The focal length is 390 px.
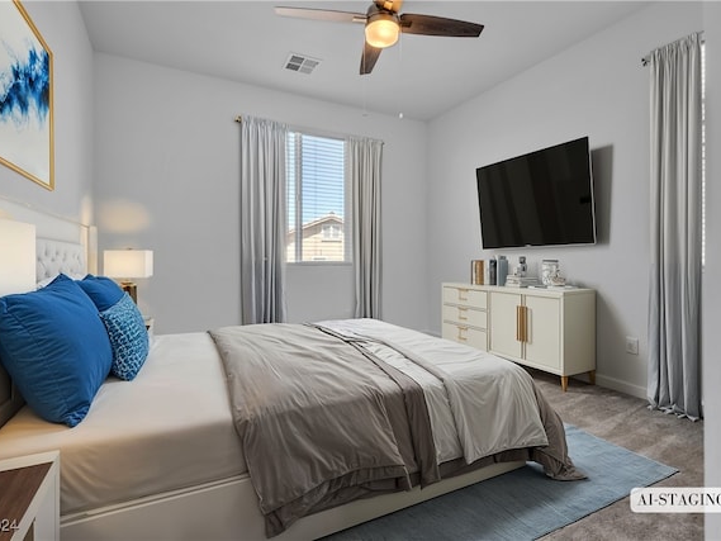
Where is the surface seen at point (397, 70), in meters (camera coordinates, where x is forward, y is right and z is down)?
(3.92, 0.36, -2.00)

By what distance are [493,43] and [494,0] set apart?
1.93 feet

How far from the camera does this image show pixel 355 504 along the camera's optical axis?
157cm

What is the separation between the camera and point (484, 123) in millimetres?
4453

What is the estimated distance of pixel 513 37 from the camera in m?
3.35

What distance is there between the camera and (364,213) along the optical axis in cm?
485

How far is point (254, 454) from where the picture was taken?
1341 millimetres

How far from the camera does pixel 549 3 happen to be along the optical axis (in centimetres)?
293

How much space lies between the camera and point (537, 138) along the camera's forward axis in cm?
383

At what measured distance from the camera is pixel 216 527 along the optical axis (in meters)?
1.33

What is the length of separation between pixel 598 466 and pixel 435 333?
10.6 feet

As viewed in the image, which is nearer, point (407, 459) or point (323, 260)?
point (407, 459)

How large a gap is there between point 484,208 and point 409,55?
174cm

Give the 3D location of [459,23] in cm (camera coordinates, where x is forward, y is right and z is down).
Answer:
(234, 59, -147)

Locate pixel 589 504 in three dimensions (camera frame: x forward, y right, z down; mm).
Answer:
(1751, 1011, 1035)

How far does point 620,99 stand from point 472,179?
5.54ft

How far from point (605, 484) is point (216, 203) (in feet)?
12.7

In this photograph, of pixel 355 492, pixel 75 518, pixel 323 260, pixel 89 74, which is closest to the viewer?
pixel 75 518

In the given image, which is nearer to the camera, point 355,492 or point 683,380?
point 355,492

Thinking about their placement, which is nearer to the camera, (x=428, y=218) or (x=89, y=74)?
(x=89, y=74)

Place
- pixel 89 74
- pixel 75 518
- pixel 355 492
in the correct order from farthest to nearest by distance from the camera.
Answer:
pixel 89 74, pixel 355 492, pixel 75 518

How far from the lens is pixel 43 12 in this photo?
2157 mm

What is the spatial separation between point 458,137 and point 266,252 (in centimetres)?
272
